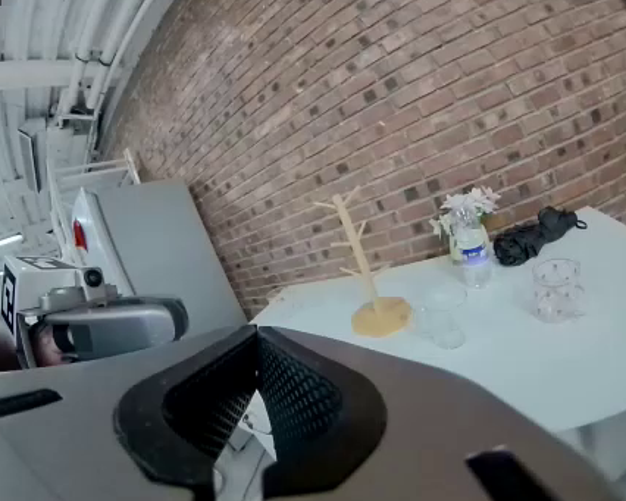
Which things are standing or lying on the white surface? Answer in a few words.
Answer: Pegged stand, clear cups, bottle, flowers, black bundle
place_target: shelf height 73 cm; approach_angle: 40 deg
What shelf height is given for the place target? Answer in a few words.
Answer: 73 cm
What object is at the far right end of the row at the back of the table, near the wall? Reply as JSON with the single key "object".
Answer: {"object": "folded black umbrella or bundled black fabric item"}
Verify: pixel x=235, y=135 has smaller depth from the camera than the tree @ x=365, y=265. Answer yes or no.
Answer: no
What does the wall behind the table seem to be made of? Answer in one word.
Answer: Brick
